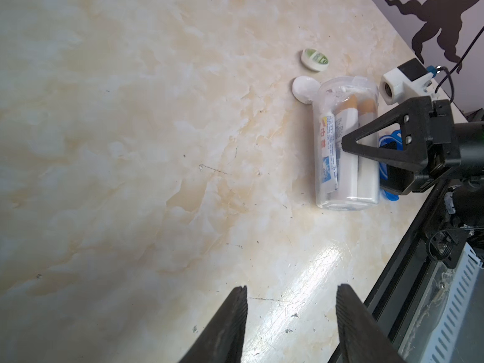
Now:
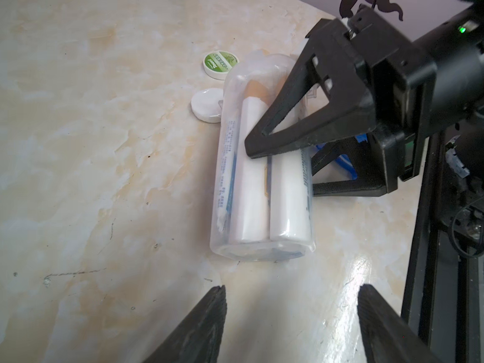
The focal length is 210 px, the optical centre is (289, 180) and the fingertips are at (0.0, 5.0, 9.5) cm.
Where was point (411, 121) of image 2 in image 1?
[435, 173]
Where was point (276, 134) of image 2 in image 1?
[366, 146]
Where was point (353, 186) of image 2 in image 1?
[383, 183]
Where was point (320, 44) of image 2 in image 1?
[413, 109]
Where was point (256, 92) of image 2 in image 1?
[353, 103]
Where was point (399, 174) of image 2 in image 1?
[413, 190]
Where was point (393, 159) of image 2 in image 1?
[416, 185]
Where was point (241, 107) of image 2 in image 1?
[340, 110]
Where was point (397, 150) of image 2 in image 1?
[420, 182]
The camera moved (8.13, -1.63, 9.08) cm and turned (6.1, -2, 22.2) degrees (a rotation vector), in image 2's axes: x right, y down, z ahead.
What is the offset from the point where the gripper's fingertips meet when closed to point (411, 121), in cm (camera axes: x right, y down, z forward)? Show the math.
Same point in image 1: (435, 173)
Lens distortion: small, but non-square pixels can throw off triangulation
Depth: about 11.3 cm
Right of the camera: about 6.6 cm
Down from the camera: about -3.0 cm
Offset = (right, down, depth) - fingertips = (6.6, -3.0, 11.3) - (0.0, 5.0, 9.5) = (6.6, -8.0, 1.8) cm
Would the fingertips close on that exact spot? no
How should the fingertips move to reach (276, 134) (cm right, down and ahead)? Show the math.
Same point in image 1: (366, 146)
Lens distortion: small
Corrected for the turn = (366, 146) rotated by (-6.1, 2, -22.2) degrees = (358, 140)
Disparity in x = 358 - 276 = 82 px
Pixels from centre = 358 - 289 = 69 px
Depth = (focal length * move right - pixels from centre * move ahead) / disparity = (210 * 8.13 - 69 * 9.08) / 82 = (1707.3 - 626.52) / 82 = 1080.78 / 82 = 13.2 cm
Right of the camera: about -0.8 cm
Down from the camera: about -2.7 cm
Offset = (right, down, depth) - fingertips = (-0.8, -2.7, 13.2) - (0.0, 5.0, 9.5) = (-0.8, -7.7, 3.7) cm
Would the fingertips close on that exact spot? no
